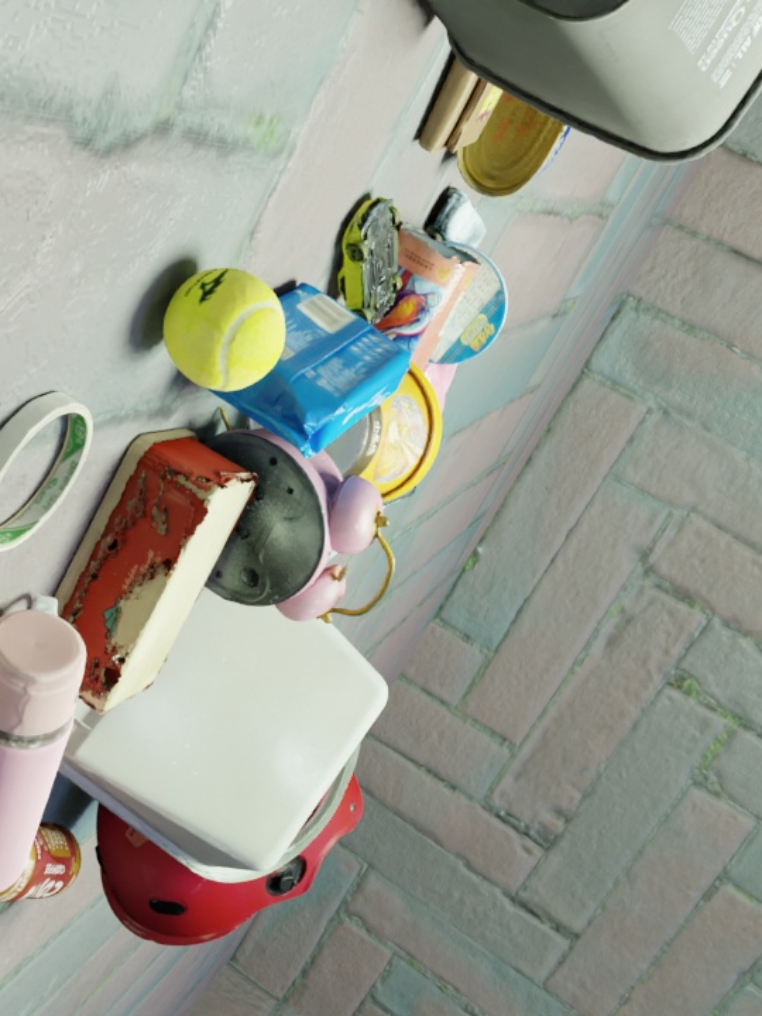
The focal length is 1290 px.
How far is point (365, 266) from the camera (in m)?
0.894
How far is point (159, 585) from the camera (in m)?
0.766
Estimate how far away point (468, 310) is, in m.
1.033
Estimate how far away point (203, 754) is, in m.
0.892
